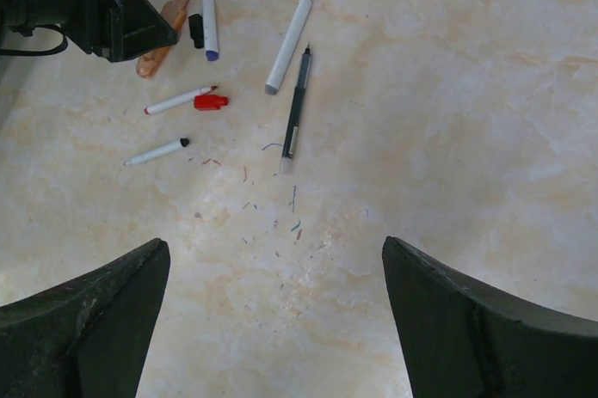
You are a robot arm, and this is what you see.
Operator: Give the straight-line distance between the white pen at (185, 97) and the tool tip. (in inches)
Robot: The fingertips are 11.1 inches from the white pen at (185, 97).
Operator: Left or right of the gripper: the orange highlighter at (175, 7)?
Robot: Left!
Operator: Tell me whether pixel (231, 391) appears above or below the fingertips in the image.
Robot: In the image, pixel (231, 391) is below the fingertips.
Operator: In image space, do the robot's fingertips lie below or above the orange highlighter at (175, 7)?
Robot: The robot's fingertips appear below the orange highlighter at (175, 7) in the picture.
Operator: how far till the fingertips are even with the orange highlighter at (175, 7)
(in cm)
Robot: Around 32.5 centimetres forward.
